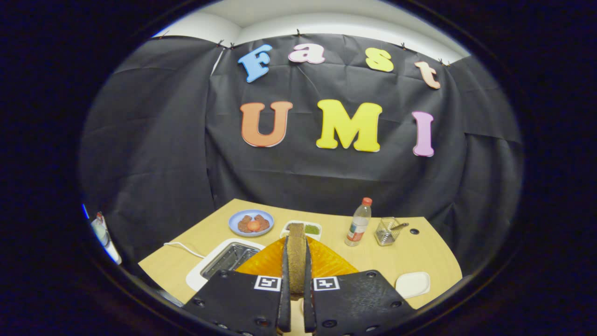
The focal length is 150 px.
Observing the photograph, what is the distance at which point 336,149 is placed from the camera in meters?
0.801

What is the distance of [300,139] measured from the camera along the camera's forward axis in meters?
0.821

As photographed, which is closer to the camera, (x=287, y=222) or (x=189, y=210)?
(x=287, y=222)

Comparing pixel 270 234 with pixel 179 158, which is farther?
pixel 179 158

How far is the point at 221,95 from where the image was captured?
2.502 ft

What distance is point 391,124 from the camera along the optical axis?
2.322 ft

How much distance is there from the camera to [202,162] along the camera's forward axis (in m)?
0.826

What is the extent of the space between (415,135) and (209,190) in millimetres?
1402

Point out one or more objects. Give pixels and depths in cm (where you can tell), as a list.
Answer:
- toaster [224,261]: 23.4 cm
- brown bread slice [296,254]

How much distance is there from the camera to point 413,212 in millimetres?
779

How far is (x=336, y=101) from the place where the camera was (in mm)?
740

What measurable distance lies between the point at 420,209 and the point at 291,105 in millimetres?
1156

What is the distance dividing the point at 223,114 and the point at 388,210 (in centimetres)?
126.9

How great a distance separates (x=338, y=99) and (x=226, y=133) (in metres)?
0.712

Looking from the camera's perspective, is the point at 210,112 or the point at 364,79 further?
the point at 210,112

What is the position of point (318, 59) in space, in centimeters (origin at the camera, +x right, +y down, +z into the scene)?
(10.0, -80.0, 68.2)

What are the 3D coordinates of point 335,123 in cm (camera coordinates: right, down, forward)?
(17.9, -29.7, 77.2)

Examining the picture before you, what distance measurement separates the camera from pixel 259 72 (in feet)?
2.457
